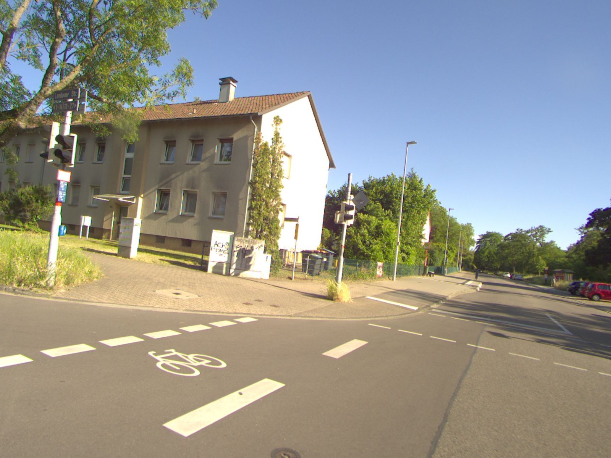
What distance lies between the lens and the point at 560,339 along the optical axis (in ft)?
32.8

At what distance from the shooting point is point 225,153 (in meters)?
20.3

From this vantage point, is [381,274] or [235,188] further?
[381,274]

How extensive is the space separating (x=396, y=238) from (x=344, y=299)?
54.2 ft

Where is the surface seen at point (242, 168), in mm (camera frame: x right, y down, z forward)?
(-3223, -2958, 19108)

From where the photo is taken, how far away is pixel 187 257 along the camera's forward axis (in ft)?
54.3

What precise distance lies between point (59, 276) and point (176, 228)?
13.5m

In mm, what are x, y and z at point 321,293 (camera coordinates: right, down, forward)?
(503, 1974, 11926)

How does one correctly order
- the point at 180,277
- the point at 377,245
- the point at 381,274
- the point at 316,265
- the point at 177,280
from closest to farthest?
the point at 177,280 < the point at 180,277 < the point at 316,265 < the point at 381,274 < the point at 377,245

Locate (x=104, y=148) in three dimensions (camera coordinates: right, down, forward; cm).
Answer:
(-1361, -524, 2517)

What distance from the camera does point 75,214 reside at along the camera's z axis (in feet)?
80.6

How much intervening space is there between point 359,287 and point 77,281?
35.3ft

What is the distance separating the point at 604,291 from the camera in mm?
32369

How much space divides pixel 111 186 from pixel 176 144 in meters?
5.39

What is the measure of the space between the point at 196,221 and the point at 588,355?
1703cm

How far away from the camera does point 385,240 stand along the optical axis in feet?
85.9

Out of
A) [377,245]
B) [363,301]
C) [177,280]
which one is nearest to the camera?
[177,280]

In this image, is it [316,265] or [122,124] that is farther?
[316,265]

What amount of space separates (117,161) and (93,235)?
4906 mm

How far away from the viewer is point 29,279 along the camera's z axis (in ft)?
22.7

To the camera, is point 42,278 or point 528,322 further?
point 528,322

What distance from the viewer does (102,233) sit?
76.4ft

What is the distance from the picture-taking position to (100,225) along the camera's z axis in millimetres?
23376
